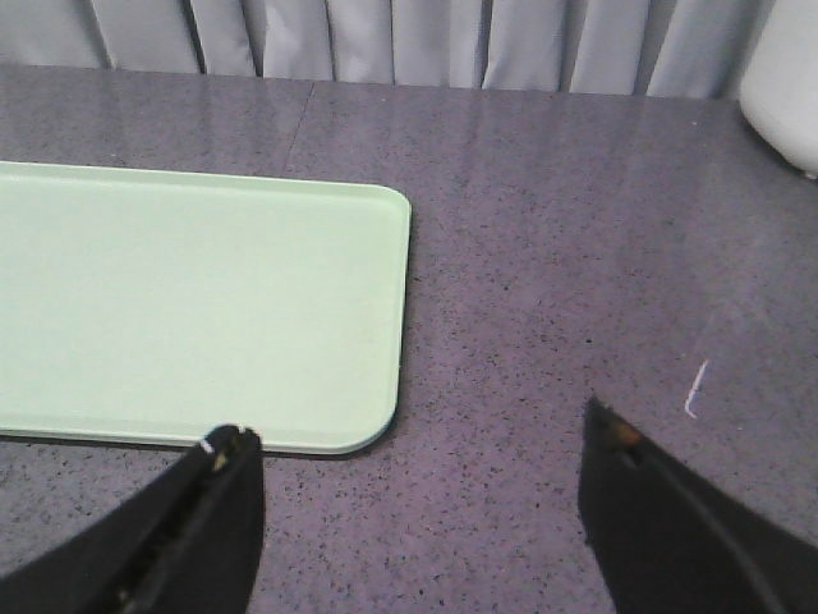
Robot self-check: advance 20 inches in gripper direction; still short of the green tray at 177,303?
No

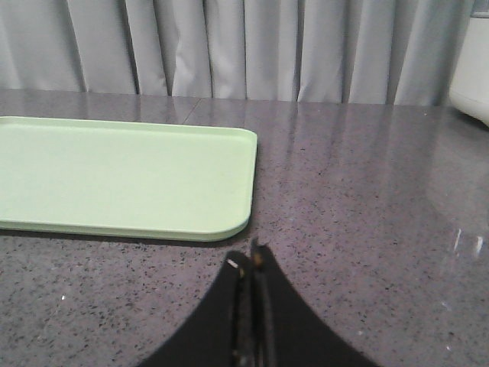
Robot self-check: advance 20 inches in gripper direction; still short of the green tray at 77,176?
No

